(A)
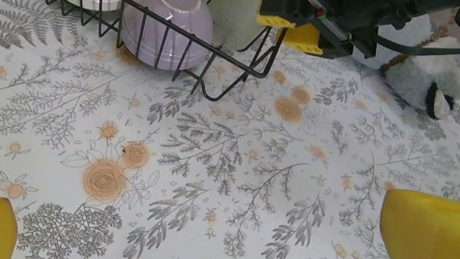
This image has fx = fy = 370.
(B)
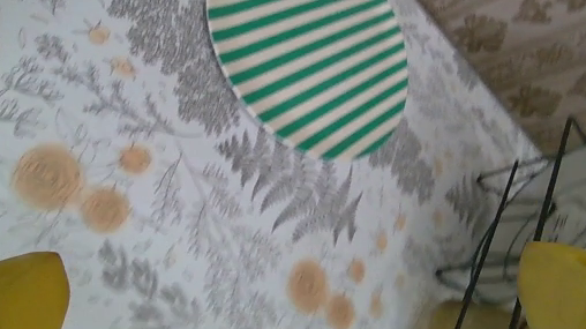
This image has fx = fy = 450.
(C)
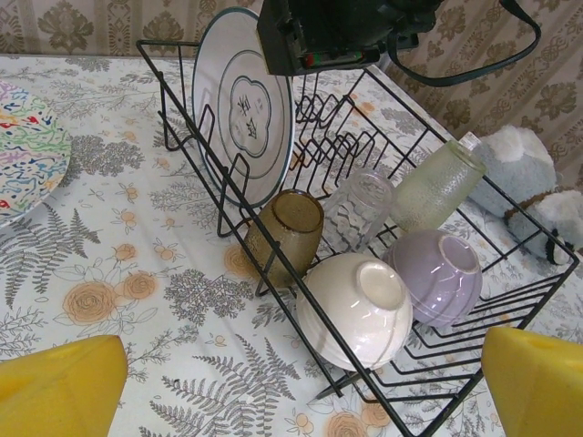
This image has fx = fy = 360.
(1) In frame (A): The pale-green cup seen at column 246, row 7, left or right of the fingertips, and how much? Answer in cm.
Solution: The TCP must translate sideways to align with the pale-green cup seen at column 246, row 7, by 7.2 cm to the right.
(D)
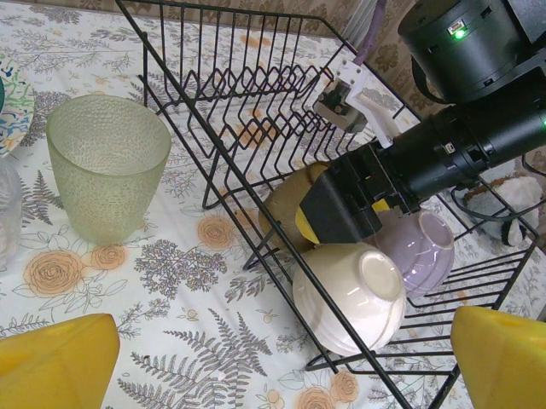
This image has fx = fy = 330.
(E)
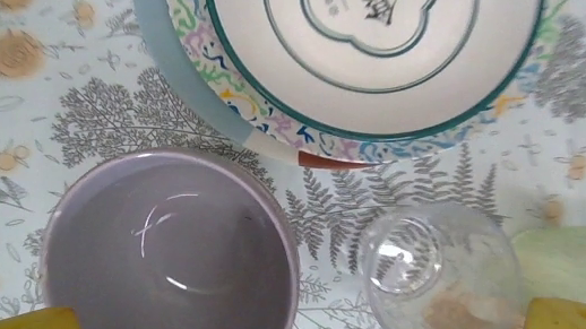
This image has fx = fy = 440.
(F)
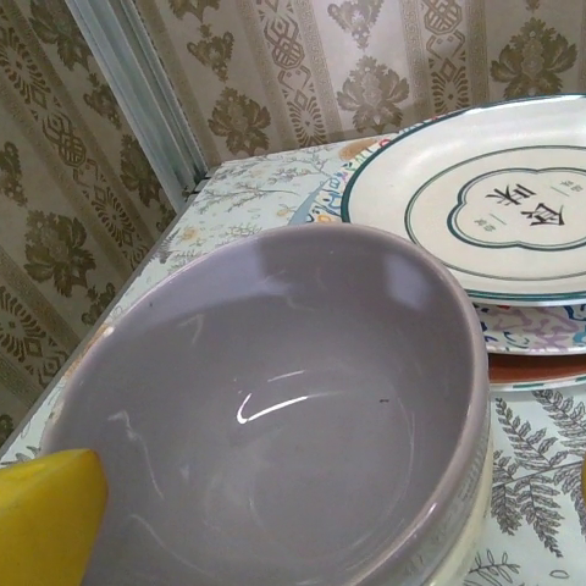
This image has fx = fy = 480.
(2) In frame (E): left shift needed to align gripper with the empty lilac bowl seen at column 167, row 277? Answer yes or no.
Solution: Yes
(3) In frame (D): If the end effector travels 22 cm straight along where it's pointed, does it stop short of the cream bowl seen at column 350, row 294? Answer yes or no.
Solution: No
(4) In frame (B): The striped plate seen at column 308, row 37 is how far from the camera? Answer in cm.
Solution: The distance between the lens and the striped plate seen at column 308, row 37 is 44.4 cm.
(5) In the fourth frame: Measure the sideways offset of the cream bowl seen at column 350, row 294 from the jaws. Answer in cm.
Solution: Taken left-right from the claw, the cream bowl seen at column 350, row 294 is located 6.1 cm to the right.
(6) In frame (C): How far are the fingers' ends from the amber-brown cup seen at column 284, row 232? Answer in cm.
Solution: The Euclidean distance from the gripper fingertips to the amber-brown cup seen at column 284, row 232 is 20.3 cm.
